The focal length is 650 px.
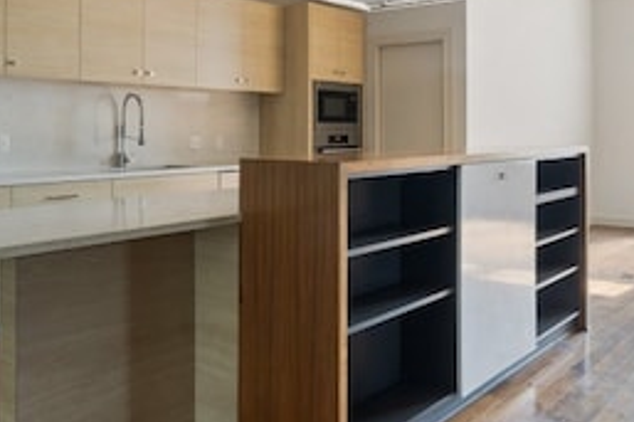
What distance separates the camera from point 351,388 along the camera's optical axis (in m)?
2.82

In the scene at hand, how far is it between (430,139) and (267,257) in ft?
12.4

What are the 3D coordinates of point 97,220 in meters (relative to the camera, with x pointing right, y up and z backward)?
(-0.67, -0.02, -2.07)

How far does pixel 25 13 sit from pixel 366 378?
9.41 feet

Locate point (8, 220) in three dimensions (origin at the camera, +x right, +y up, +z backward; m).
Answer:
(-0.95, -0.02, -2.10)

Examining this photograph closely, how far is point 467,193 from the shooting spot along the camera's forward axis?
2.77 metres

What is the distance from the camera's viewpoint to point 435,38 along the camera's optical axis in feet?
18.4

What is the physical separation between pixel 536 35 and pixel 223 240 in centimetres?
518

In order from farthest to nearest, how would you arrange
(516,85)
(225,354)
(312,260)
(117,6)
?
(516,85), (117,6), (225,354), (312,260)

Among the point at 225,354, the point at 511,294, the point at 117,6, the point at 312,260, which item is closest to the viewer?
the point at 312,260

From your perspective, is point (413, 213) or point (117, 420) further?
point (413, 213)

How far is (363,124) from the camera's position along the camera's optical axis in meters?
6.09

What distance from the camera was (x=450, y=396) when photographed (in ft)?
9.34

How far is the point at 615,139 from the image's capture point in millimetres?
7720

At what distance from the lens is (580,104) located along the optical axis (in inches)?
298

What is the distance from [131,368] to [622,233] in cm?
644

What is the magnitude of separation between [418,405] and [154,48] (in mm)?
3058

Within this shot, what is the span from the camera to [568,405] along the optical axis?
2921 mm

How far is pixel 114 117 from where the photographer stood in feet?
15.6

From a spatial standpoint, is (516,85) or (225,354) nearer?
(225,354)

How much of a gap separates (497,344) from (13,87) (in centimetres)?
331

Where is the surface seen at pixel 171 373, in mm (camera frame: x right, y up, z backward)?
(-533, -590, -2552)

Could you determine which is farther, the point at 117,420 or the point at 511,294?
the point at 511,294
